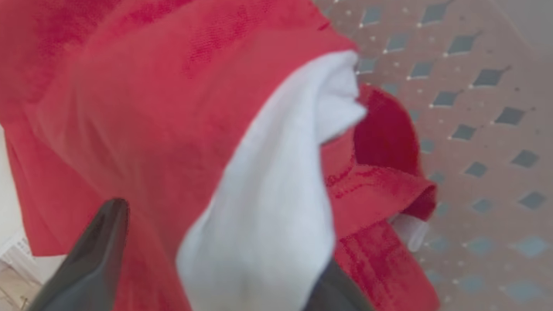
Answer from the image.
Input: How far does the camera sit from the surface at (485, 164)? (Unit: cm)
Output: 12.9
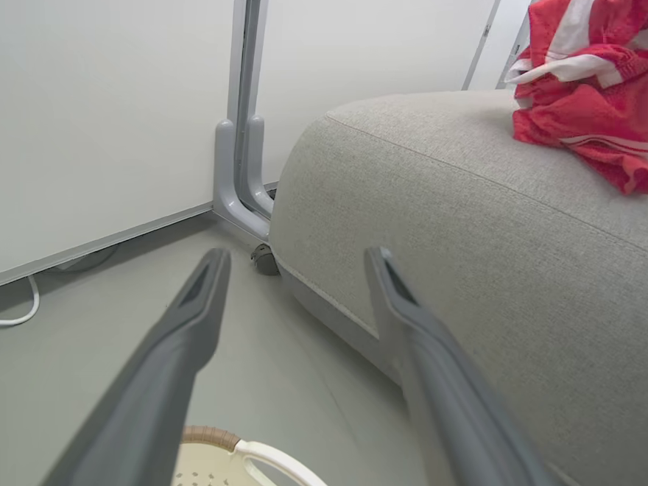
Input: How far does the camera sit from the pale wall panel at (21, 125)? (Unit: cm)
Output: 39.5
